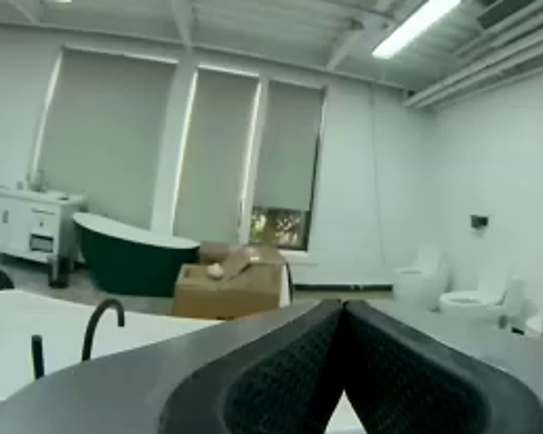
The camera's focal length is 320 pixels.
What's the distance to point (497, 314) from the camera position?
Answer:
~2.056 m
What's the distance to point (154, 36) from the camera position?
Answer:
~3.018 m
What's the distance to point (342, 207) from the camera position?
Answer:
~3.679 m
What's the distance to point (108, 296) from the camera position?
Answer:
~2.788 m
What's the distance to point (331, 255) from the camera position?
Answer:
~3.720 m
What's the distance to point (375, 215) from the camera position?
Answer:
~3.707 m
